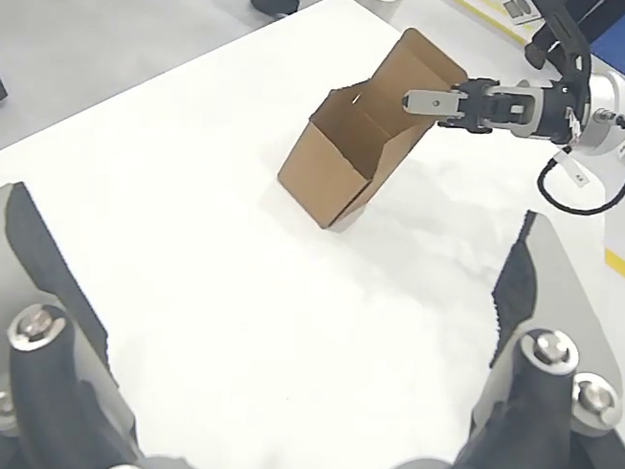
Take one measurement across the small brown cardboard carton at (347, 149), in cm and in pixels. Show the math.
True size ≈ 19.9 cm
Edges: (300, 205), (434, 46)
Size in pixels = √((434 − 300)² + (205 − 46)²) = 208 px
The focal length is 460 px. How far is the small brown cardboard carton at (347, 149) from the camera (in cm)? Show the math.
Depth = focal length × true size ÷ size in pixels = 460 × 19.9 ÷ 208 = 44.0 cm
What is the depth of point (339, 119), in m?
0.468
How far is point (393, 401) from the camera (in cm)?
37.3
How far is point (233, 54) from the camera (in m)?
0.604
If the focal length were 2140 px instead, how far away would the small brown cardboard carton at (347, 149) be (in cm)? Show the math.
Depth = focal length × true size ÷ size in pixels = 2140 × 19.9 ÷ 208 = 204.7 cm
